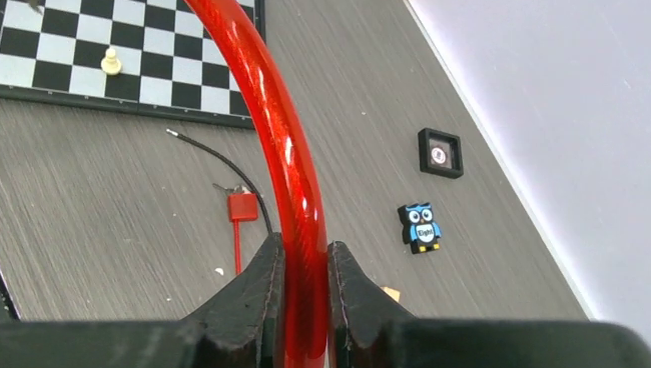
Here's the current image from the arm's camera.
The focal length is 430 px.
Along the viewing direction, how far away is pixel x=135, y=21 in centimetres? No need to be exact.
53
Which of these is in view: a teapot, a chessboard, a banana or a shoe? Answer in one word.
Chessboard
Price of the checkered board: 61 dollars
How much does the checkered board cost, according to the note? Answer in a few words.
61 dollars
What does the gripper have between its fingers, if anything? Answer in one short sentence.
It has a thick, shiny red tube between its fingers.
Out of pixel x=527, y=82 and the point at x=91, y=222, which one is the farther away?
pixel x=527, y=82
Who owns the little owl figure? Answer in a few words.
The photo can't tell.
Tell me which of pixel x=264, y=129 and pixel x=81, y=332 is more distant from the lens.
pixel x=264, y=129
